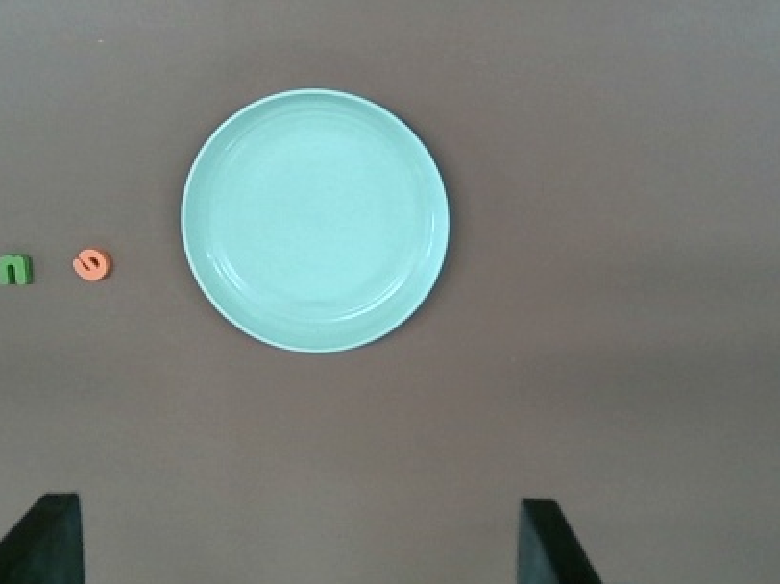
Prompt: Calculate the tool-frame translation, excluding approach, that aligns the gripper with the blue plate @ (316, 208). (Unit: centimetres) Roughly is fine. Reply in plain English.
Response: The alignment correction needed for the blue plate @ (316, 208) in gripper coordinates is 2 cm to the left and 4 cm up.

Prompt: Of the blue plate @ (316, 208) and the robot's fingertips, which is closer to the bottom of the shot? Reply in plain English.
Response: The robot's fingertips are nearer the bottom of the shot than the blue plate @ (316, 208).

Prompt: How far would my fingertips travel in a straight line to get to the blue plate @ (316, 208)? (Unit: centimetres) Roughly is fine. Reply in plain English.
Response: The blue plate @ (316, 208) lies roughly 41 cm from the fingertips.

